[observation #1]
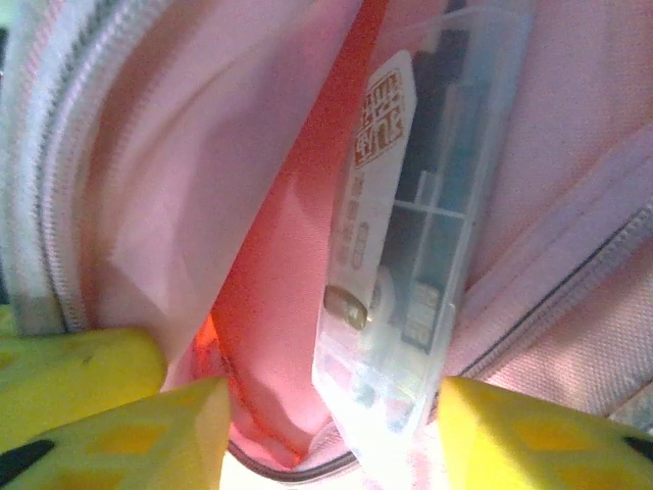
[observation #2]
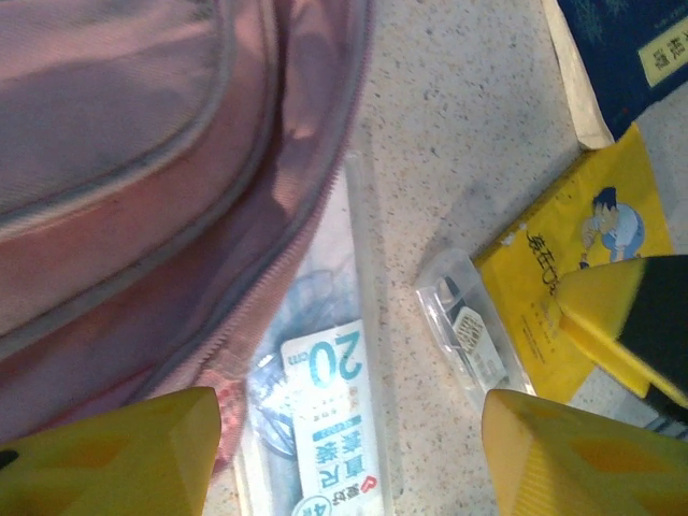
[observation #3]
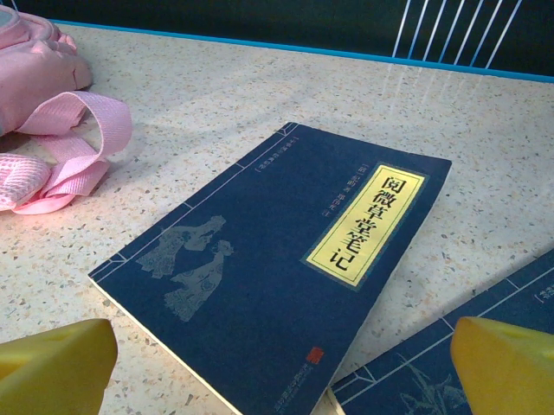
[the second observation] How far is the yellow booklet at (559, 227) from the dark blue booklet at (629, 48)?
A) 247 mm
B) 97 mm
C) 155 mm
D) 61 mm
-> C
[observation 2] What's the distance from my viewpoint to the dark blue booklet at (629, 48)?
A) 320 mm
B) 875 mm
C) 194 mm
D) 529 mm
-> A
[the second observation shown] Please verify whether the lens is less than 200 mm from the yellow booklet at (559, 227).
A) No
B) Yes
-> A
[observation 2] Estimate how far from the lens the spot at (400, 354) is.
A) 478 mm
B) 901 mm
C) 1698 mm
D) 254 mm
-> D
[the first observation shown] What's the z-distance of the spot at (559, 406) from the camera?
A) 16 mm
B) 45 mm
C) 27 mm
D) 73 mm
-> D
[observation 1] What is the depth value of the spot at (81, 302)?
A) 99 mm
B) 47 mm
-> A
